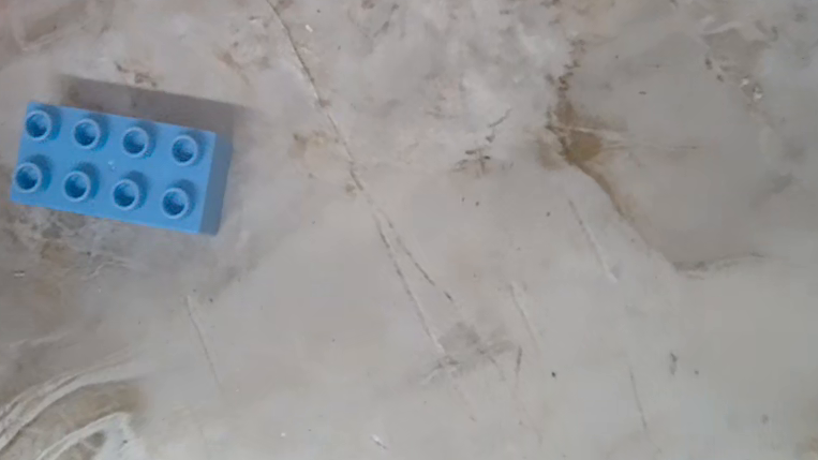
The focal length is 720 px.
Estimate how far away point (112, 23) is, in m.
0.260
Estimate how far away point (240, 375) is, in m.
0.250
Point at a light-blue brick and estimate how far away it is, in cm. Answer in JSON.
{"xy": [115, 168], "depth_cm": 23.6}
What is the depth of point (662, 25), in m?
0.257
